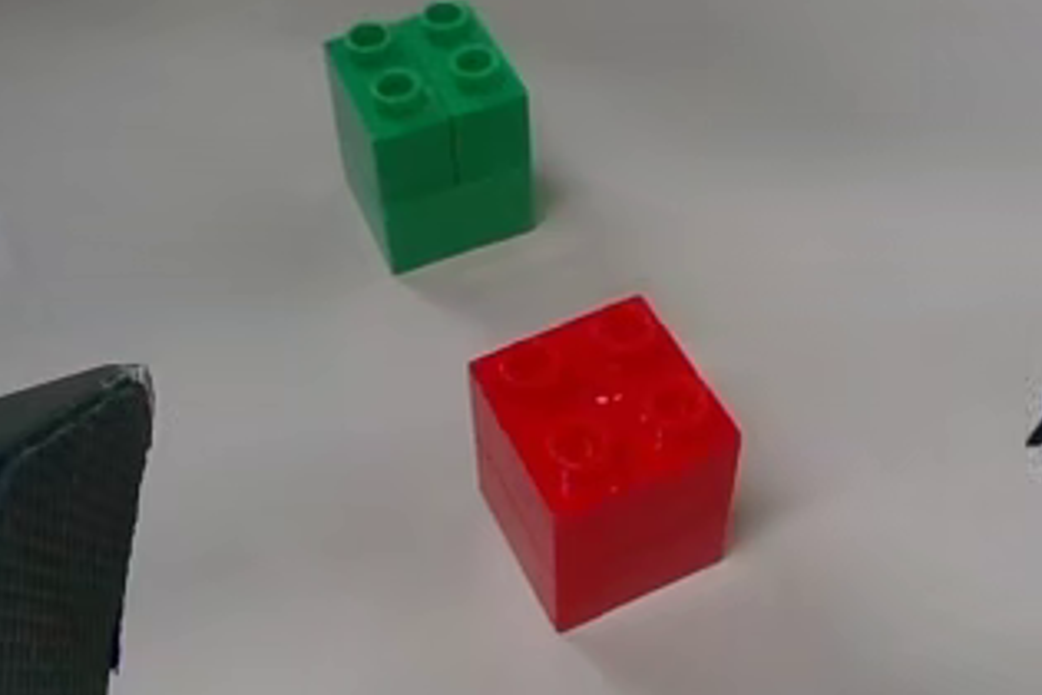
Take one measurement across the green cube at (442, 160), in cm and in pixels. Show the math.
Physical size ≈ 4.6 cm
Opposite edges: (408, 19), (465, 250)
Size in pixels = √((465 − 408)² + (250 − 19)²) = 238 px
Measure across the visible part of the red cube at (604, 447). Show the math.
Physical size ≈ 4.4 cm
Opposite edges: (549, 328), (667, 583)
Size in pixels = √((667 − 549)² + (583 − 328)²) = 281 px
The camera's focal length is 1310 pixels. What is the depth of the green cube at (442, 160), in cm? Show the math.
Distance = focal length × physical size ÷ size in pixels = 1310 × 4.6 ÷ 238 = 25.3 cm
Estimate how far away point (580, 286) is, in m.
0.251
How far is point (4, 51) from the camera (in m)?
0.309
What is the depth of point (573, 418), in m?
0.187
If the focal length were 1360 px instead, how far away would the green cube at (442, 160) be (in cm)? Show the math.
Distance = focal length × physical size ÷ size in pixels = 1360 × 4.6 ÷ 238 = 26.3 cm
